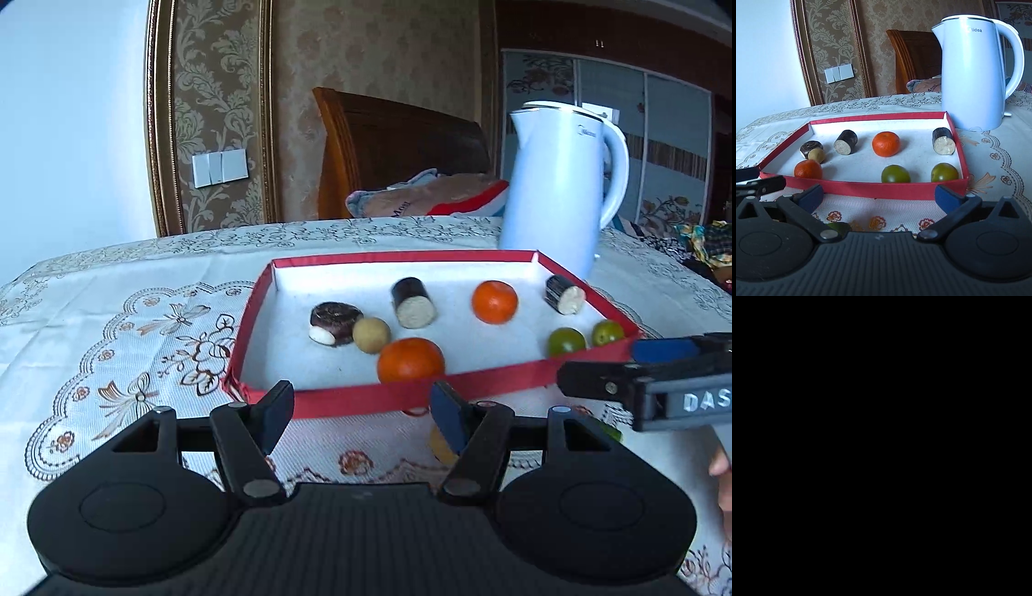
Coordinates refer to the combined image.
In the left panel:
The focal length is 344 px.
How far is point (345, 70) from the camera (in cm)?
115.8
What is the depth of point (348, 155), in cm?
114.3
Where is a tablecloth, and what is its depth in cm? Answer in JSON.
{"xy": [114, 330], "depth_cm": 28.2}
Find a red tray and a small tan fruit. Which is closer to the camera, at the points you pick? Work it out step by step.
Red tray: pixel (347, 402), depth: about 19.2 cm
Small tan fruit: pixel (371, 335), depth: about 24.9 cm
Comparison: 19.2 < 24.9
Answer: red tray
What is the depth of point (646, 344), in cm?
18.7
